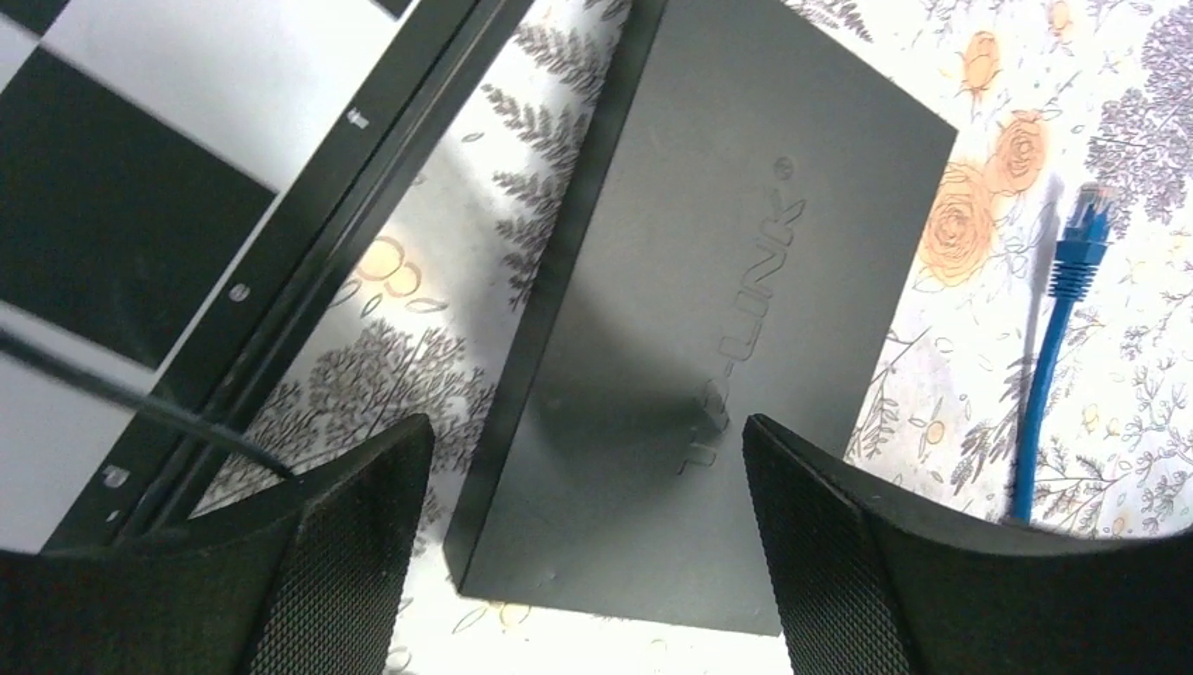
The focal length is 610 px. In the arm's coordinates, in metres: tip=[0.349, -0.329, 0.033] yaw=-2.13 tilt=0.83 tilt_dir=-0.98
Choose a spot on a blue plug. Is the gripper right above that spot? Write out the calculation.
Blue plug: at (1076, 242)
Spot straight below the gripper: (590, 419)
Offset right in the picture ~ 0.201 m
Offset up in the picture ~ 0.046 m
Picture right, in the arm's axes = (cos(yaw), sin(yaw)) = (cos(-2.13), sin(-2.13)) = (-0.531, -0.848)
Picture up, in the arm's axes = (-sin(yaw), cos(yaw)) = (0.848, -0.531)
Move = offset right * picture right + offset up * picture up = 0.201 * (-0.531, -0.848) + 0.046 * (0.848, -0.531) = (-0.068, -0.195) m
Target = tip + move = (0.349, -0.329) + (-0.068, -0.195) = (0.281, -0.524) m
Length of the move = sqrt((-0.068)**2 + (-0.195)**2) = 0.207 m
Lined up (within 0.02 m)? 0.207 >= 0.02, so no
